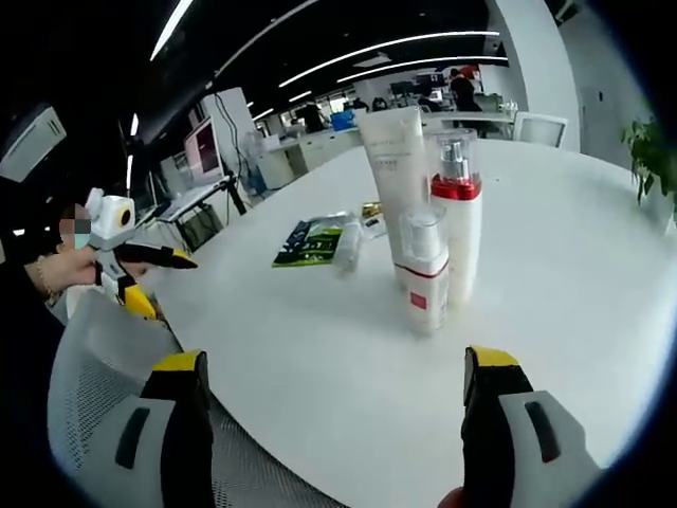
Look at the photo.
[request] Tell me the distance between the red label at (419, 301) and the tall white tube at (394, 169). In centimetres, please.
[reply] ~10.9 centimeters
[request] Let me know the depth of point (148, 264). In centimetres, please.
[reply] ~24.9 centimeters
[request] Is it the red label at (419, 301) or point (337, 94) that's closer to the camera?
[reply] The red label at (419, 301)
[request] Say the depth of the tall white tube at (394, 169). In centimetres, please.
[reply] ~17.3 centimeters
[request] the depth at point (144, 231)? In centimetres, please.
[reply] ~134.6 centimeters
